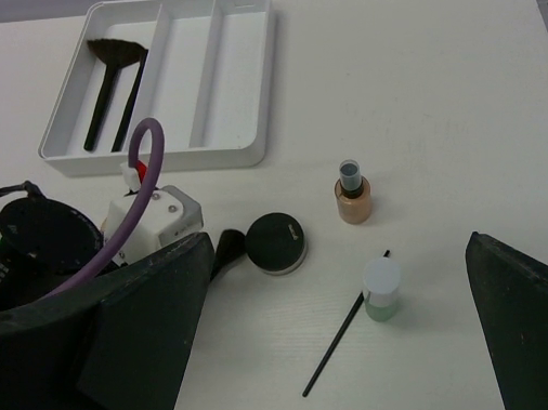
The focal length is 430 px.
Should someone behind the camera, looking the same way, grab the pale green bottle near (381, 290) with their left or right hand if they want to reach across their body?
left
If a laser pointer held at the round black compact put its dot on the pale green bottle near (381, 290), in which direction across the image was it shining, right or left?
right
